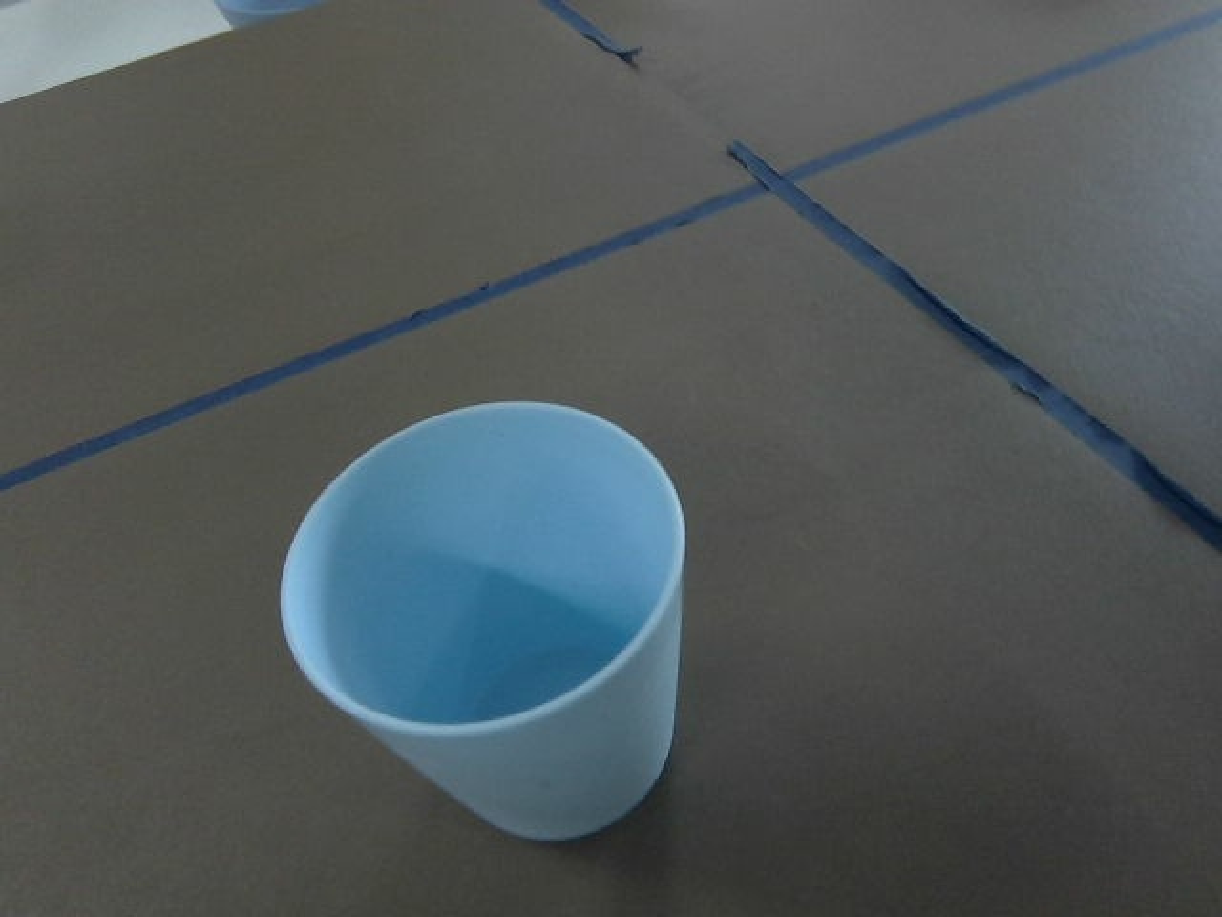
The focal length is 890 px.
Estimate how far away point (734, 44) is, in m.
0.48
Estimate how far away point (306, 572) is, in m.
0.18
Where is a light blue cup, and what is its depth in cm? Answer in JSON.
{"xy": [482, 591], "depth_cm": 21.7}
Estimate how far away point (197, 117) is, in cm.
52.1
